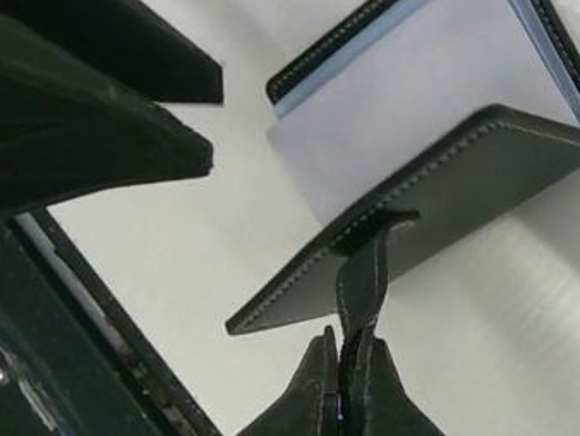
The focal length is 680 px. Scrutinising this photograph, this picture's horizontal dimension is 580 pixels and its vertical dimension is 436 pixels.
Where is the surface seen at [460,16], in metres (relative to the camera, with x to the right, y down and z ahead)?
(0.053, -0.063, 0.209)

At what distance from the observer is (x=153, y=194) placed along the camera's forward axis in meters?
0.316

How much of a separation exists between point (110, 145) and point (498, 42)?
0.381ft

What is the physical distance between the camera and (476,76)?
20.7 centimetres

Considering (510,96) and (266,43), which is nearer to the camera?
(510,96)

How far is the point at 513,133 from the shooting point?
14.9 cm

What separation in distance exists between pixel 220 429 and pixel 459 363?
12.9 cm

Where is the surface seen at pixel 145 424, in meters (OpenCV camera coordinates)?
(-0.072, 0.104, 0.344)

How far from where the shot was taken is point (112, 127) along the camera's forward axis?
174 millimetres

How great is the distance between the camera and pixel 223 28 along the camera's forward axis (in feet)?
0.911

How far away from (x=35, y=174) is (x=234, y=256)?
4.66 inches

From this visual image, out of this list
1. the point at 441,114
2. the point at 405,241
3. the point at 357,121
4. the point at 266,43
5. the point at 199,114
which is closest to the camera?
the point at 405,241

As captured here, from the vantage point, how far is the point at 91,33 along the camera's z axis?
0.198 metres

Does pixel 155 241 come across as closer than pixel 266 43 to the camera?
No

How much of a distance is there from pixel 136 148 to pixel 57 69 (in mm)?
28

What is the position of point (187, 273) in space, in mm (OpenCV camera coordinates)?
(-45, 25, 309)

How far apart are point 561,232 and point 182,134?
11.7 centimetres

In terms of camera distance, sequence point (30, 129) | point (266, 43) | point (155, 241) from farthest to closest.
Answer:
point (155, 241) > point (266, 43) > point (30, 129)

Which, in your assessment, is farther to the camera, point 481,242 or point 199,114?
point 199,114

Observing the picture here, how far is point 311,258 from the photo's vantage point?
16.6 cm

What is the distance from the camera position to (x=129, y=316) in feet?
1.124

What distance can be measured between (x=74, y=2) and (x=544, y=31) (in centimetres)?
13.2

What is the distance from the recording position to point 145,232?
323mm
